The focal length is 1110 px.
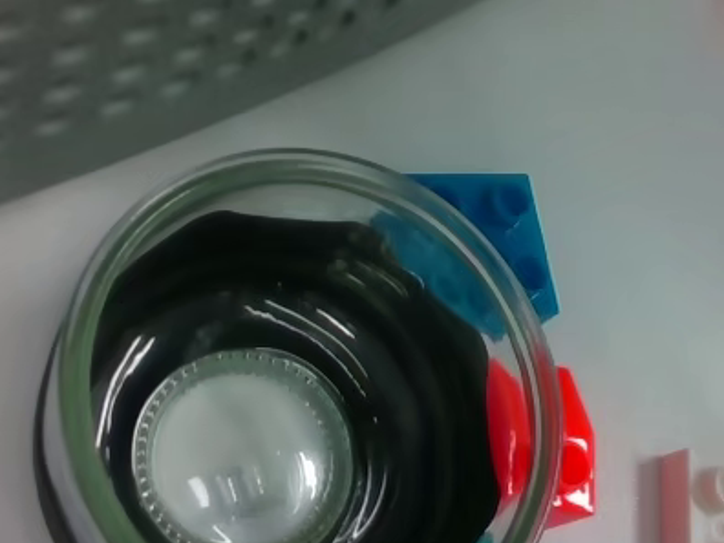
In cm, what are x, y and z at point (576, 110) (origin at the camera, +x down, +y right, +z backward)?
(-3.7, 4.9, -25.5)

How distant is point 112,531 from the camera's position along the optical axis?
0.14 meters

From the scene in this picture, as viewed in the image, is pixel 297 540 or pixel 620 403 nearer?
pixel 297 540

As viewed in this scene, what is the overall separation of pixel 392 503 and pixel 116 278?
0.227 ft

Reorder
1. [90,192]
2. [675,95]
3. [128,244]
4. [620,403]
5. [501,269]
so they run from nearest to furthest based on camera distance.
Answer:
[128,244] < [501,269] < [90,192] < [620,403] < [675,95]

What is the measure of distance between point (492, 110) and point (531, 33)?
2.4 cm

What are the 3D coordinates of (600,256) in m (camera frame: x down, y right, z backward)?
(-0.003, 0.053, -0.243)

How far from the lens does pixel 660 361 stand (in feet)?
0.79

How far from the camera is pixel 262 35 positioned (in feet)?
0.58

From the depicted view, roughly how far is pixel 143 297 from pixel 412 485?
0.187 ft

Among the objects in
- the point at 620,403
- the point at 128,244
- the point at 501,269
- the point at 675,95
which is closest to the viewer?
the point at 128,244

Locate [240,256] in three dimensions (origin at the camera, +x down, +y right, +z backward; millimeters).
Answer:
(-2, -20, -182)

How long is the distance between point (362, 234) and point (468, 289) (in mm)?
20

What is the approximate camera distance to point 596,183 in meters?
0.25

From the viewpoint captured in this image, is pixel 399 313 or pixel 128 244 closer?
pixel 128 244

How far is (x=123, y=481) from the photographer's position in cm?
18.2

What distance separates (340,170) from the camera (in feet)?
0.56

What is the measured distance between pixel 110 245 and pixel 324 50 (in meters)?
0.07

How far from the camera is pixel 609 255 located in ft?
0.80

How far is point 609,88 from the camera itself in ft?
0.85

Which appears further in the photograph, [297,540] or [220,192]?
[297,540]

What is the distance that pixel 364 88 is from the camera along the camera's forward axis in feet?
0.77
